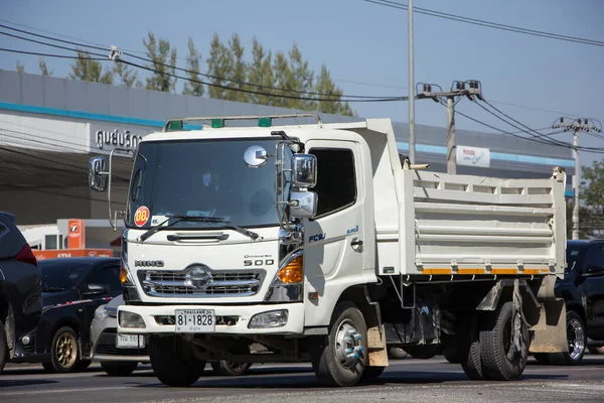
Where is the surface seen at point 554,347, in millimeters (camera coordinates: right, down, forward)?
(3030, 1748, 13992)

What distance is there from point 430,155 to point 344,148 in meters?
47.9

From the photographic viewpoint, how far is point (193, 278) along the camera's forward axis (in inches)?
425

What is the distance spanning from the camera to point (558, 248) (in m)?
14.2

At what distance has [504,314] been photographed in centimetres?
1338

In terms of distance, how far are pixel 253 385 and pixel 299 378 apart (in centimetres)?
188

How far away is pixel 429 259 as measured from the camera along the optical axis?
40.4 feet

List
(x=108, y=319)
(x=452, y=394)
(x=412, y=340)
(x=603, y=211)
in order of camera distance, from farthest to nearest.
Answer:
(x=603, y=211) > (x=108, y=319) > (x=412, y=340) > (x=452, y=394)

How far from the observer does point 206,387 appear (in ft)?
39.7

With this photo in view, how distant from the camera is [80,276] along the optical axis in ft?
57.4

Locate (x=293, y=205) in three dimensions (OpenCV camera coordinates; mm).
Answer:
(-78, 32, 10641)

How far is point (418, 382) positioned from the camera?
517 inches

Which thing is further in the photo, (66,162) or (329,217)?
(66,162)

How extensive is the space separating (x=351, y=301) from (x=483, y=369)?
2.35 metres

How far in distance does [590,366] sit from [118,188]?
3172cm

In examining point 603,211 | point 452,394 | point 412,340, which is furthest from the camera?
point 603,211

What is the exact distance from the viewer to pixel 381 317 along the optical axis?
475 inches

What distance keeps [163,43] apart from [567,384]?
62556 millimetres

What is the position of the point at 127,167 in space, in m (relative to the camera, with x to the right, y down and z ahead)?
(-5.87, -1.13, 39.16)

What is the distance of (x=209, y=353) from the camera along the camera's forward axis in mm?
11773

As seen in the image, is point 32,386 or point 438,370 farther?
point 438,370

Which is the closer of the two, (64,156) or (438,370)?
(438,370)

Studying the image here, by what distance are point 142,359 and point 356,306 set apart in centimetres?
409
